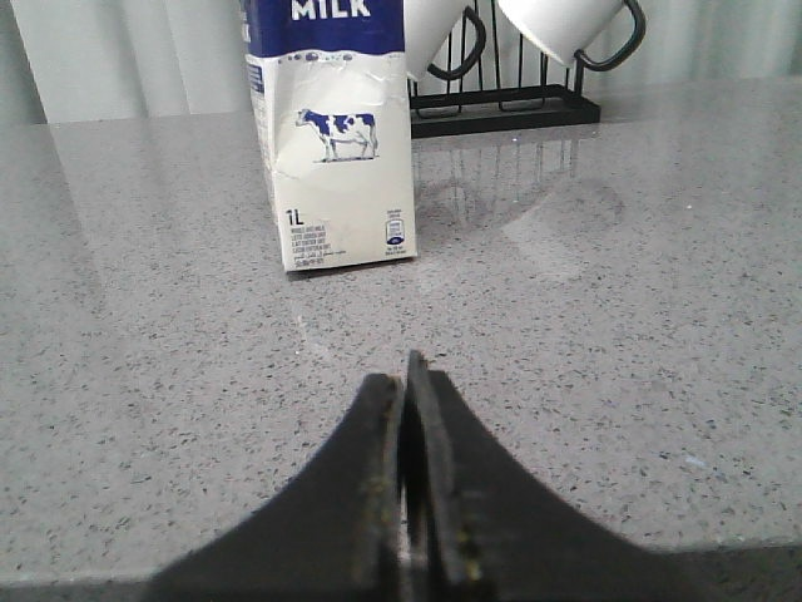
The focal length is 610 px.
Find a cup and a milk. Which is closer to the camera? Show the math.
Cup: pixel (560, 25), depth ≈ 52.5 cm
Milk: pixel (327, 65), depth ≈ 29.1 cm
Comparison: 29.1 < 52.5
Closer to the camera: milk
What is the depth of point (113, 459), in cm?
21.8
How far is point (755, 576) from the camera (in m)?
0.17
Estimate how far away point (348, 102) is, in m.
0.30
